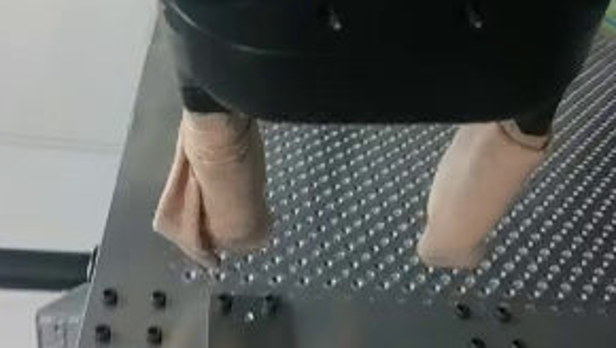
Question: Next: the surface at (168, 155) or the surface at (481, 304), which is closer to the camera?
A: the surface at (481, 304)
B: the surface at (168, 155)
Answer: A

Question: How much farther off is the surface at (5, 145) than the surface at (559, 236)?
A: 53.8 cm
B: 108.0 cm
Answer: B

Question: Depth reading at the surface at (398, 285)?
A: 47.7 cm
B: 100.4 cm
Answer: A

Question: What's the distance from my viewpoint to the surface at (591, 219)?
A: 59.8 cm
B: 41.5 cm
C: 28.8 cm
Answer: A

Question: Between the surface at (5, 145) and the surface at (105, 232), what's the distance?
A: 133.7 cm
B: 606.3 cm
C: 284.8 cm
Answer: A

